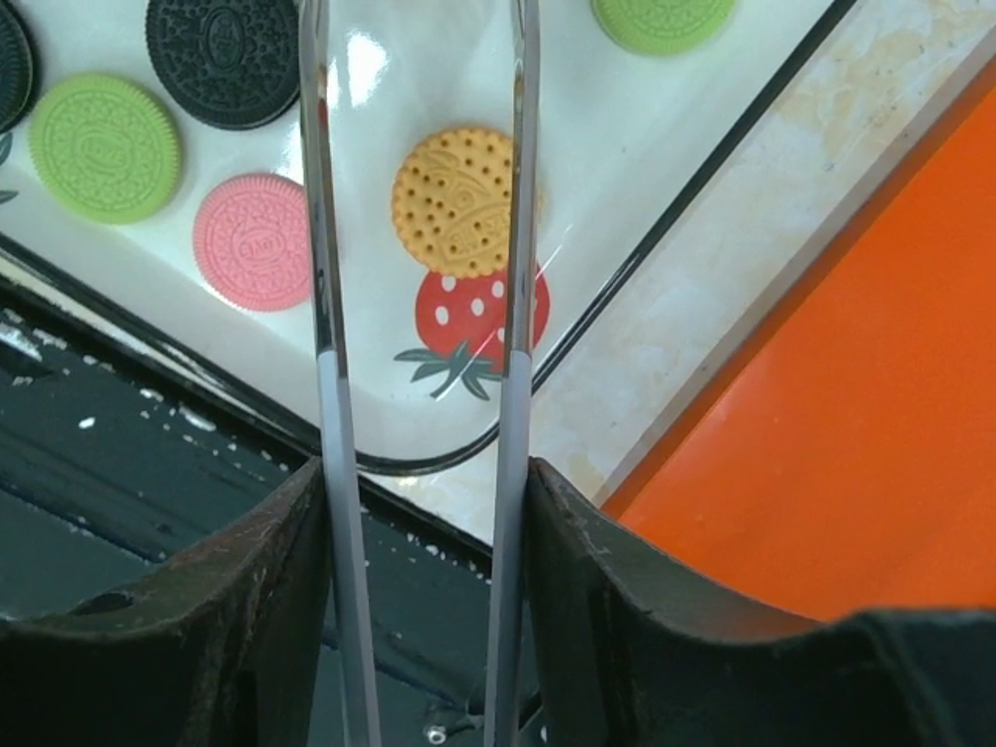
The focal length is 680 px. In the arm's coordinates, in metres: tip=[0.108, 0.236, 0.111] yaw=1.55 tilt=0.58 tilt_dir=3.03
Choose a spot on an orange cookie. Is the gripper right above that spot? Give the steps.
Orange cookie: at (455, 175)
Where the gripper would land: (419, 358)
Offset right in the image ≈ 0.012 m
Offset up in the image ≈ 0.062 m
Image right, in the arm's axes = (cos(yaw), sin(yaw)) = (cos(1.55), sin(1.55)) = (0.021, 1.000)
Image up, in the arm's axes = (-sin(yaw), cos(yaw)) = (-1.000, 0.021)
Move = offset right * image right + offset up * image up = 0.012 * (0.021, 1.000) + 0.062 * (-1.000, 0.021) = (-0.062, 0.013) m
New position = tip + move = (0.108, 0.236) + (-0.062, 0.013) = (0.046, 0.249) m
Distance to move = sqrt((-0.062)^2 + 0.013^2) = 0.063 m
Lined up (within 0.02 m)? 0.063 >= 0.02, so no
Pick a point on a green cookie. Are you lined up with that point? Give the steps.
Green cookie: at (638, 30)
Where the gripper would land: (419, 358)
Offset right in the image ≈ 0.068 m
Offset up in the image ≈ 0.106 m
Image right, in the arm's axes = (cos(yaw), sin(yaw)) = (cos(1.55), sin(1.55)) = (0.021, 1.000)
Image up, in the arm's axes = (-sin(yaw), cos(yaw)) = (-1.000, 0.021)
Move = offset right * image right + offset up * image up = 0.068 * (0.021, 1.000) + 0.106 * (-1.000, 0.021) = (-0.105, 0.070) m
New position = tip + move = (0.108, 0.236) + (-0.105, 0.070) = (0.003, 0.306) m
Distance to move = sqrt((-0.105)^2 + 0.070^2) = 0.126 m
Lined up (within 0.02 m)? 0.126 >= 0.02, so no
